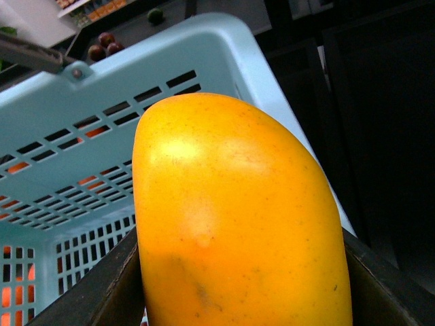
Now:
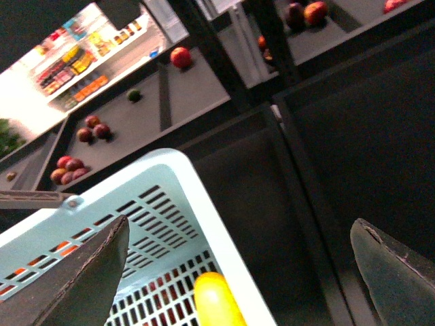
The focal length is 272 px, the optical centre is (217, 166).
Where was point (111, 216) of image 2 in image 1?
[127, 105]
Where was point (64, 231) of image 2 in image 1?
[64, 112]
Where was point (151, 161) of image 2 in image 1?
[195, 30]
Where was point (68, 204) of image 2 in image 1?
[72, 72]
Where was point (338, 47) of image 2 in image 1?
out of view
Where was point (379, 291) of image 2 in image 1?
on the gripper
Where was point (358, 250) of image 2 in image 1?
on the gripper
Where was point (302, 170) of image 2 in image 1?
[345, 118]
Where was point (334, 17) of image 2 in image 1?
out of view
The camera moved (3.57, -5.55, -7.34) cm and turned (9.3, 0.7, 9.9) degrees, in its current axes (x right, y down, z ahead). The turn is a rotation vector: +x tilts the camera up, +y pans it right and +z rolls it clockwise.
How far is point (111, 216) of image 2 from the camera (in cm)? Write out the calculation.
Match in image 1: (127, 105)
Lens distortion: small
Corrected for the turn = (127, 105) rotated by (-9.3, -0.7, -9.9) degrees = (120, 166)
Shift in y = 166 − 216 = -50 px
Pixels from centre = 166 − 166 = 0 px
Depth = (focal length × move down − pixels from centre × move ahead) / shift = (272 × (-5.55) − 0 × (-7.34)) / (-50) = (-1509.6 − 0) / (-50) = -1509.6 / (-50) = 30.2 cm
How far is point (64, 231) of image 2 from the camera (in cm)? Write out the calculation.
Match in image 1: (64, 112)
Lens distortion: small
Corrected for the turn = (64, 112) rotated by (-9.3, -0.7, -9.9) degrees = (58, 184)
Shift in y = 184 − 231 = -47 px
Pixels from centre = 184 − 166 = 18 px
Depth = (focal length × move down − pixels from centre × move ahead) / shift = (272 × (-5.55) − 18 × (-7.34)) / (-47) = (-1509.6 − (-132.12)) / (-47) = -1377.48 / (-47) = 29.3 cm
